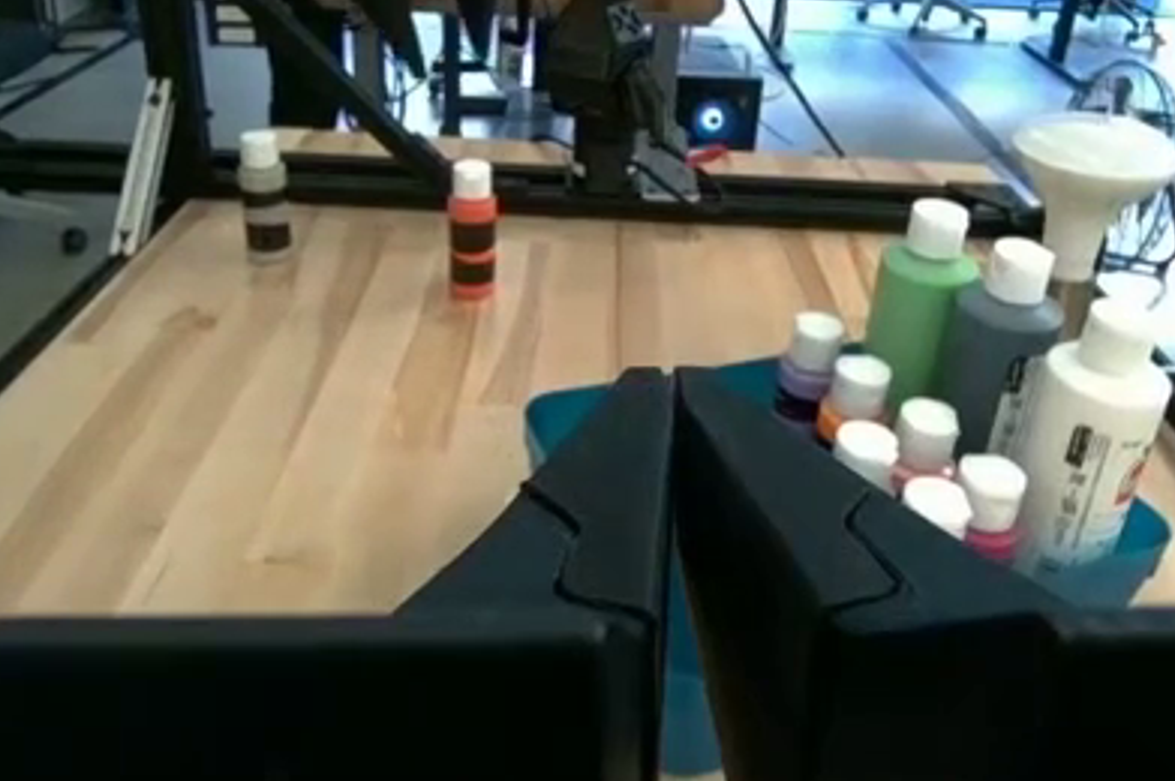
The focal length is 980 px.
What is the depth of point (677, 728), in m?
0.368
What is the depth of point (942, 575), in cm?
6.2
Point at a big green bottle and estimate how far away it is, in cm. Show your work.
Location: (924, 271)
Edge pixels: (876, 289), (947, 316)
Span in the image = sqrt((947 - 876)**2 + (316 - 289)**2) = 76 px
Physical span ~ 3.6 cm
Depth = focal length * physical span / span in the image = 980 * 3.6 / 76 = 46.4 cm
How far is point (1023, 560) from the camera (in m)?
0.418
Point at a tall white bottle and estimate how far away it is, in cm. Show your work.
Location: (1086, 440)
Edge pixels: (1042, 565), (1132, 304)
Span in the image = sqrt((1132 - 1042)**2 + (565 - 304)**2) = 276 px
Physical span ~ 11.7 cm
Depth = focal length * physical span / span in the image = 980 * 11.7 / 276 = 41.5 cm
